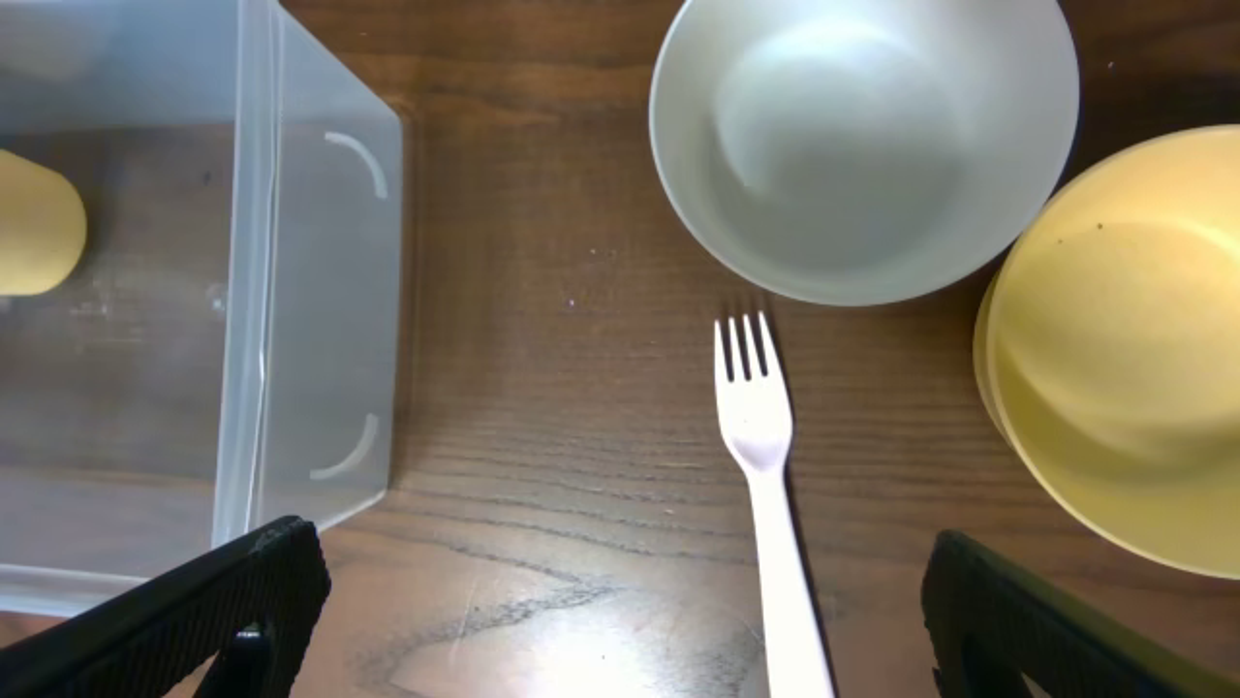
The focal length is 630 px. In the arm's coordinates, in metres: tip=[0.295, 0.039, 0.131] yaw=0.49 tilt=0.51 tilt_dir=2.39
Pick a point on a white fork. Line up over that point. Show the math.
White fork: at (750, 398)
Spot straight below the gripper: (685, 460)
Offset right in the image: about 0.023 m
Offset up in the image: about 0.023 m
Image right, in the arm's axes = (cos(yaw), sin(yaw)) = (cos(0.49), sin(0.49)) = (0.882, 0.471)
Image up, in the arm's axes = (-sin(yaw), cos(yaw)) = (-0.471, 0.882)
Move = offset right * image right + offset up * image up = 0.023 * (0.882, 0.471) + 0.023 * (-0.471, 0.882) = (0.009, 0.031) m
Goal = tip + move = (0.295, 0.039) + (0.009, 0.031) = (0.304, 0.070) m
Distance to move = sqrt(0.009^2 + 0.031^2) = 0.032 m
Lined up already (within 0.02 m)? 0.032 >= 0.02, so no
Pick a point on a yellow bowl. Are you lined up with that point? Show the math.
Yellow bowl: at (1109, 322)
Spot straight below the gripper: (685, 460)
Offset right in the image: about 0.142 m
Offset up in the image: about 0.049 m
Image right, in the arm's axes = (cos(yaw), sin(yaw)) = (cos(0.49), sin(0.49)) = (0.882, 0.471)
Image up, in the arm's axes = (-sin(yaw), cos(yaw)) = (-0.471, 0.882)
Move = offset right * image right + offset up * image up = 0.142 * (0.882, 0.471) + 0.049 * (-0.471, 0.882) = (0.102, 0.110) m
Goal = tip + move = (0.295, 0.039) + (0.102, 0.110) = (0.397, 0.149) m
Distance to move = sqrt(0.102^2 + 0.110^2) = 0.150 m
Lined up (within 0.02 m)? 0.150 >= 0.02, so no
